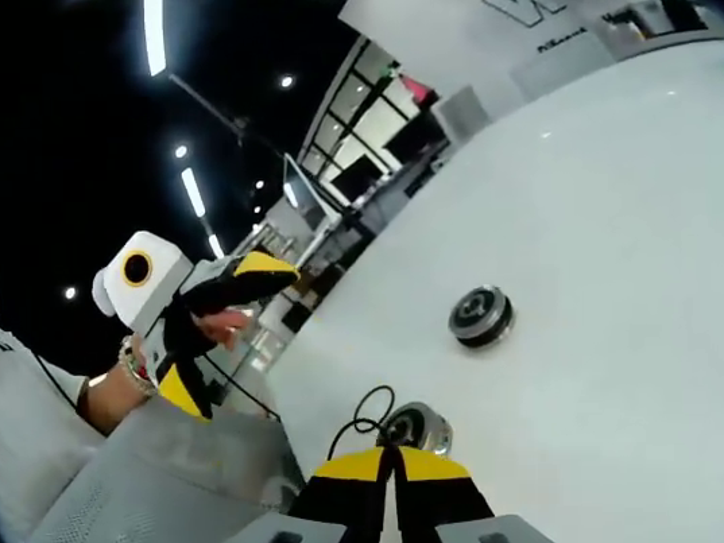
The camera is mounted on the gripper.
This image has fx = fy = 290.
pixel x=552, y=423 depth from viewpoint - 9 centimetres
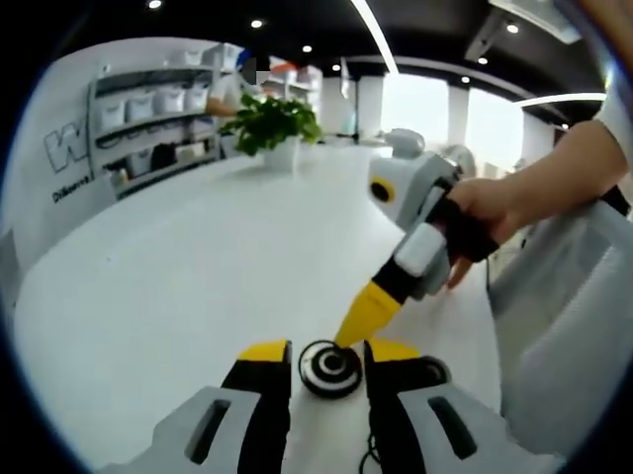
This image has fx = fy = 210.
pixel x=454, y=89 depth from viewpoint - 310 centimetres
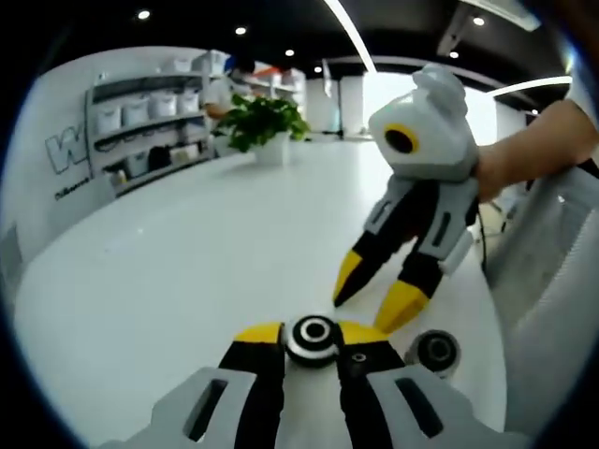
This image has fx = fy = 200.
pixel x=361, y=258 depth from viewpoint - 15 centimetres
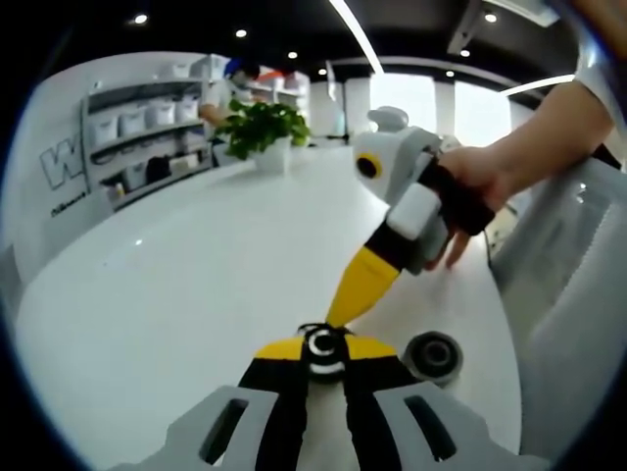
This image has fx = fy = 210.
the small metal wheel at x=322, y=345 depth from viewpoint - 12 centimetres
